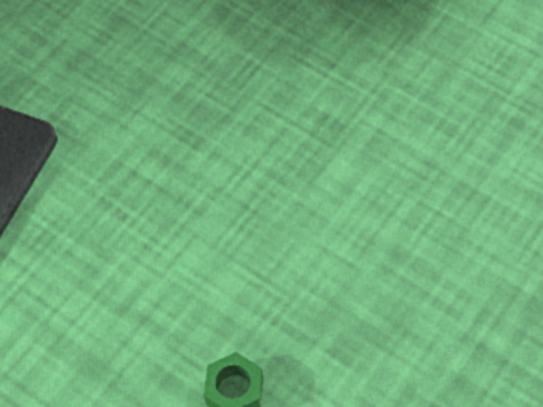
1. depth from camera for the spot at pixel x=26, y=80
About 25.7 in.
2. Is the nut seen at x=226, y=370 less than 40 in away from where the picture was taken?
Yes.
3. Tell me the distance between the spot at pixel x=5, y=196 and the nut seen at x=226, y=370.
About 5.9 in.
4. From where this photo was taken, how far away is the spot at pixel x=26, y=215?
About 24.0 in.
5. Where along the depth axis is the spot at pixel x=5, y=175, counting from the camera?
About 24.1 in.
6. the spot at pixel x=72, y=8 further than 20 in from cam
Yes.
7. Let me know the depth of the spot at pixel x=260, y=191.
About 24.0 in.
